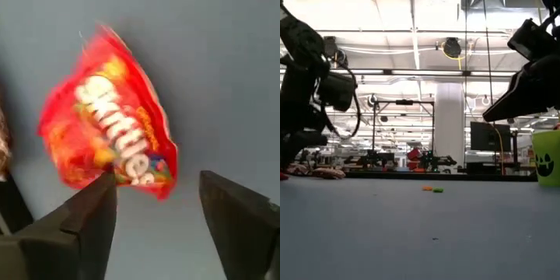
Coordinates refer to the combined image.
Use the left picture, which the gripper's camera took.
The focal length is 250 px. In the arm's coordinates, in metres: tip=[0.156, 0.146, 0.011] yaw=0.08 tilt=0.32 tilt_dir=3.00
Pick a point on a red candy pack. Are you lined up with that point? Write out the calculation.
Red candy pack: at (113, 144)
Where the gripper would land: (157, 185)
Error right in the picture: about -0.020 m
Error up in the picture: about 0.019 m
Picture right, in the arm's axes = (cos(yaw), sin(yaw)) = (cos(0.08), sin(0.08)) = (0.997, 0.080)
Picture up, in the arm's axes = (-sin(yaw), cos(yaw)) = (-0.080, 0.997)
Move = error right * picture right + error up * picture up = -0.020 * (0.997, 0.080) + 0.019 * (-0.080, 0.997) = (-0.021, 0.017) m
Goal = tip + move = (0.156, 0.146) + (-0.021, 0.017) = (0.135, 0.163) m
Distance to move = sqrt((-0.021)^2 + 0.017^2) = 0.027 m
Lined up (within 0.02 m)? 0.027 >= 0.02, so no
